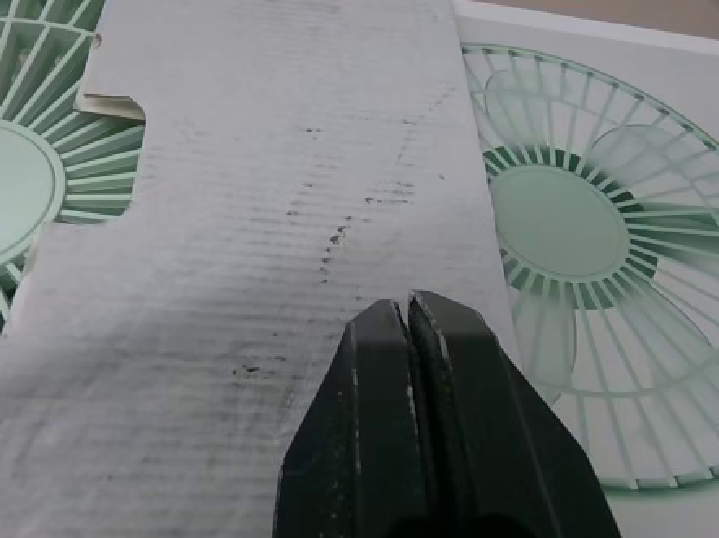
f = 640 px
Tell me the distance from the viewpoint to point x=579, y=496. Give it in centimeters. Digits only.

6.1

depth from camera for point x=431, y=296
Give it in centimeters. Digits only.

9.0

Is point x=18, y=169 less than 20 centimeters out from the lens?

Yes

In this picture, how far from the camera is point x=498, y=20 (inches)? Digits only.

6.0

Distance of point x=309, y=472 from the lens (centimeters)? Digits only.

6.4

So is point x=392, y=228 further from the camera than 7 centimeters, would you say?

Yes

